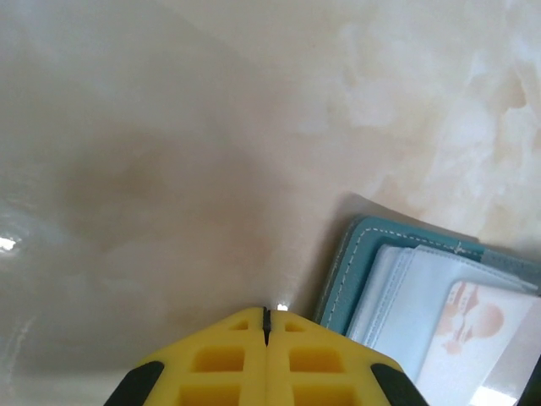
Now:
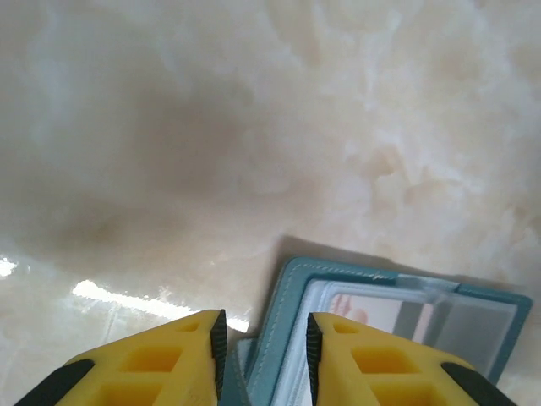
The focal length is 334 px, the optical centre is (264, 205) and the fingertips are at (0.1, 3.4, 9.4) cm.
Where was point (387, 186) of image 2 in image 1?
[515, 124]
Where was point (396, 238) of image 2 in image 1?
[515, 197]
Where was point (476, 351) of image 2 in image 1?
out of view
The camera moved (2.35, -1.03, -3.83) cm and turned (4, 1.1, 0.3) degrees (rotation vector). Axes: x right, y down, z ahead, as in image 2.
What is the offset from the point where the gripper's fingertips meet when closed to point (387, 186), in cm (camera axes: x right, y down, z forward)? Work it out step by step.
Same point in image 1: (515, 124)
Lens distortion: small
Without the rotation = (515, 124) rotated by (-4, -1.1, -0.3) degrees = (501, 148)
Parallax in x = 501 − 387 = 114 px
Pixels from centre = 501 − 264 = 237 px
Depth = (focal length × move right − pixels from centre × move ahead) / parallax = (334 × 2.35 − 237 × (-3.83)) / 114 = (784.9 − (-907.71)) / 114 = 1692.61 / 114 = 14.8 cm
Right of the camera = (x − centre x) × depth / focal length = (387 − 264) × 14.8 / 334 = 5.5 cm
Down from the camera = (y − centre y) × depth / focal length = (186 − 205) × 14.8 / 334 = -0.8 cm
Offset = (right, down, depth) − fingertips = (5.5, -0.8, 14.8) − (0.1, 3.4, 9.4) = (5.4, -4.2, 5.4) cm
Between the fingers? no
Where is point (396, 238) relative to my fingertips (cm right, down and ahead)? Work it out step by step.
Same point in image 1: (515, 197)
Lens distortion: small
Without the rotation = (515, 197) rotated by (-4, -1.1, -0.3) degrees = (505, 219)
Parallax in x = 505 − 396 = 109 px
Pixels from centre = 505 − 264 = 241 px
Depth = (focal length × move right − pixels from centre × move ahead) / parallax = (334 × 2.35 − 241 × (-3.83)) / 109 = (784.9 − (-923.03)) / 109 = 1707.93 / 109 = 15.7 cm
Right of the camera = (x − centre x) × depth / focal length = (396 − 264) × 15.7 / 334 = 6.2 cm
Down from the camera = (y − centre y) × depth / focal length = (238 − 205) × 15.7 / 334 = 1.6 cm
Offset = (right, down, depth) − fingertips = (6.2, 1.6, 15.7) − (0.1, 3.4, 9.4) = (6.1, -1.8, 6.3) cm
Between the fingers? no
